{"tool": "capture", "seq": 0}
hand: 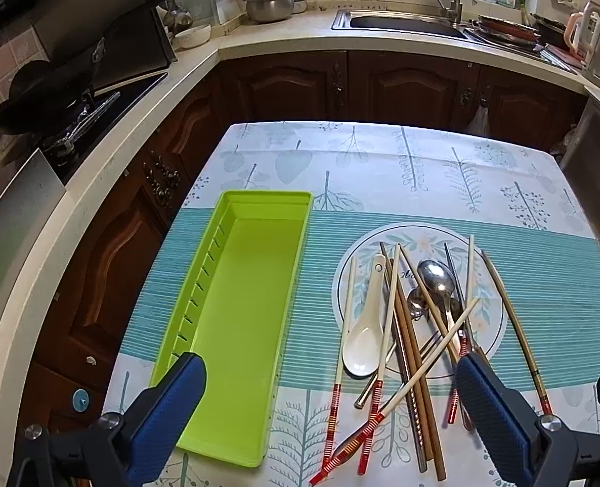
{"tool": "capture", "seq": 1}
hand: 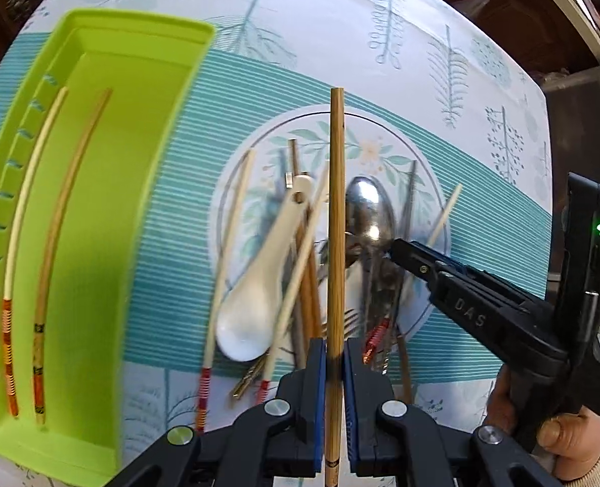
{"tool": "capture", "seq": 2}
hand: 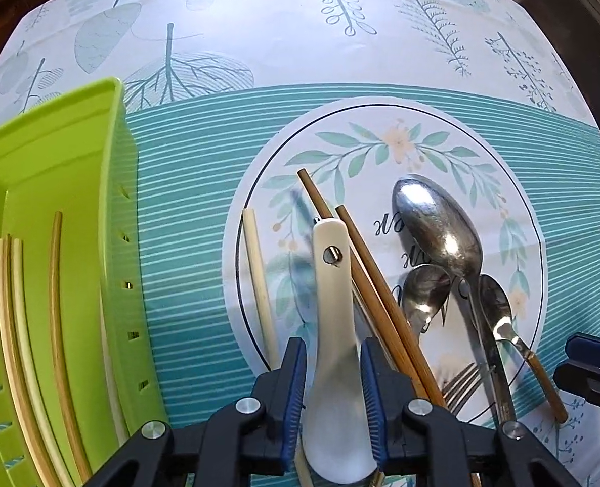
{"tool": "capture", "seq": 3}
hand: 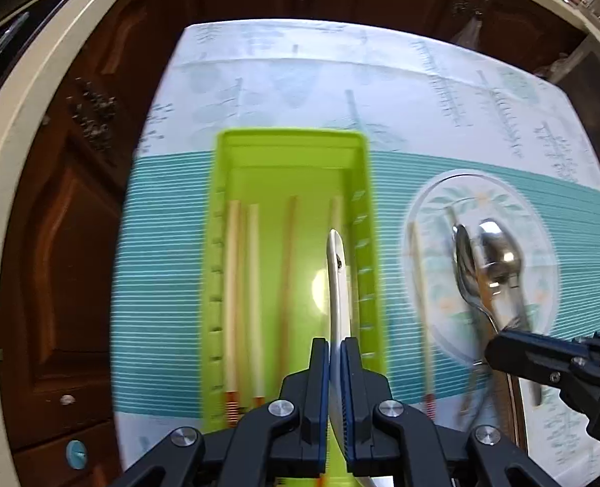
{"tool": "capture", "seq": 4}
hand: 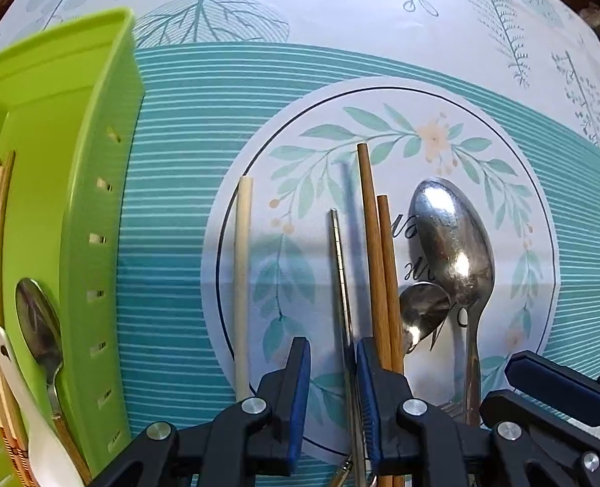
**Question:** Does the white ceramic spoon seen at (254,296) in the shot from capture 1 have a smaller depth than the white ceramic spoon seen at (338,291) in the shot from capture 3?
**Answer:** No.

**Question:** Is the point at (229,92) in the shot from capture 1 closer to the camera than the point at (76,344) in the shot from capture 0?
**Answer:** Yes.

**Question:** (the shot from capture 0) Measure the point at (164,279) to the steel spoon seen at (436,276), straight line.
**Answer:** 0.330 metres.

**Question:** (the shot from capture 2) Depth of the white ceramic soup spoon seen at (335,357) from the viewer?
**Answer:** 0.117 metres.

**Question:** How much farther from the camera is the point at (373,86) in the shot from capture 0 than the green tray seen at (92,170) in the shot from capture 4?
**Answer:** 0.666 metres.

